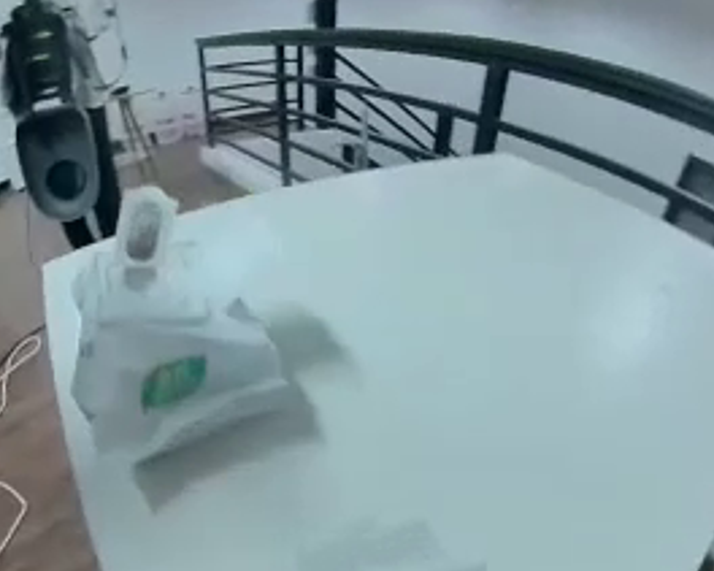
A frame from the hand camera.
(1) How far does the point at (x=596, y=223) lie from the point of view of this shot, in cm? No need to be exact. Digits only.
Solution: 56
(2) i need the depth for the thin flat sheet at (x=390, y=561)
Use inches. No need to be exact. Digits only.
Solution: 7
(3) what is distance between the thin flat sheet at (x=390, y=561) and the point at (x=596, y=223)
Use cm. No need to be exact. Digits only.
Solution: 56
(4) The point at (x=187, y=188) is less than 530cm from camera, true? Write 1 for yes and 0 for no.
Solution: 1
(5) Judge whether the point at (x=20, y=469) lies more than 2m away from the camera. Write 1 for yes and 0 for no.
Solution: 0
